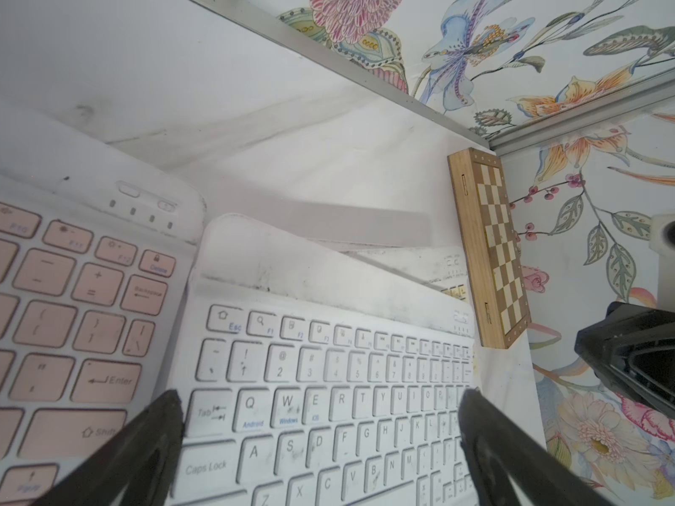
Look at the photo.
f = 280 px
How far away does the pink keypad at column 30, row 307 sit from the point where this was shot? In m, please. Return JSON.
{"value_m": 0.097}
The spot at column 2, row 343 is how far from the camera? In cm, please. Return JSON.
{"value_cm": 9.3}
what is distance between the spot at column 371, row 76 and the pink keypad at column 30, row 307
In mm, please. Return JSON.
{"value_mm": 328}
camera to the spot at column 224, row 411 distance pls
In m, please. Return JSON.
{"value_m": 0.103}
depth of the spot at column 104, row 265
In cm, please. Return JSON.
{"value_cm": 11.5}
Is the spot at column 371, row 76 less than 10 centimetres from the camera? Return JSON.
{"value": false}
